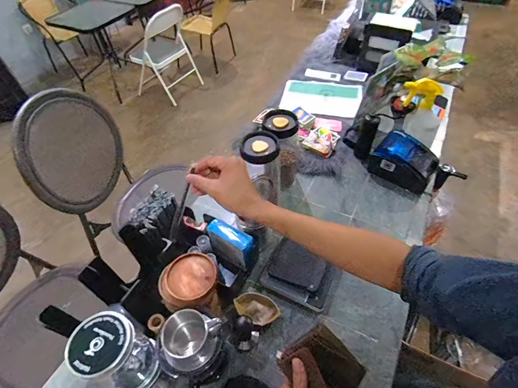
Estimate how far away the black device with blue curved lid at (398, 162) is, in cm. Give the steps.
Edge pixels: (374, 149), (429, 181)
Actual size: about 19.5 cm
Apparent size = sqrt((429 - 374)^2 + (181 - 149)^2) = 64 px
Focal length: about 300 px
Distance = focal length * actual size / apparent size = 300 * 19.5 / 64 = 91.4 cm
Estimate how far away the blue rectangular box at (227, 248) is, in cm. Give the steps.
Edge pixels: (206, 229), (252, 254)
Actual size: about 12.8 cm
Apparent size = sqrt((252 - 206)^2 + (254 - 229)^2) = 52 px
Distance = focal length * actual size / apparent size = 300 * 12.8 / 52 = 73.8 cm
